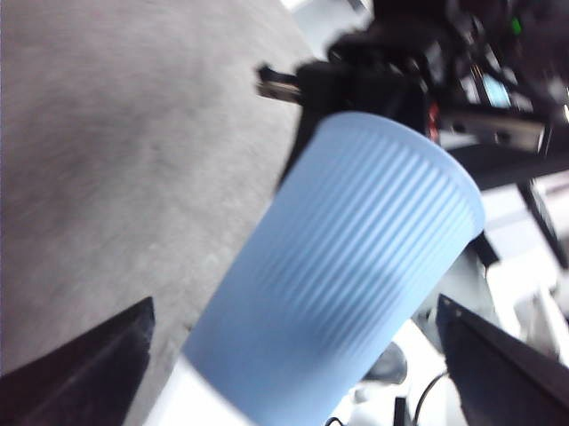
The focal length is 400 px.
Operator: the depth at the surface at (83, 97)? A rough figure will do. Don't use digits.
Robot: thirty-three centimetres
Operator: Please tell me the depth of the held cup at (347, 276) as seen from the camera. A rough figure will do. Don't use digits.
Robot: thirteen centimetres
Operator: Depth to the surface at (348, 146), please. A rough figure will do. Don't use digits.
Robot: thirteen centimetres
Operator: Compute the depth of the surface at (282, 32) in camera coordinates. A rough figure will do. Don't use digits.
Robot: seventy-two centimetres
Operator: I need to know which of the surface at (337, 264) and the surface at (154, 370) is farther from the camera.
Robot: the surface at (154, 370)
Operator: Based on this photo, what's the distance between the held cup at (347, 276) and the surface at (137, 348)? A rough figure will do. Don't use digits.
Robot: six centimetres
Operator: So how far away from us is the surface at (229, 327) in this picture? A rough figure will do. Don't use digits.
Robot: thirteen centimetres
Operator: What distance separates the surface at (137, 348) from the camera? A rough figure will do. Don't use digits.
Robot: eleven centimetres
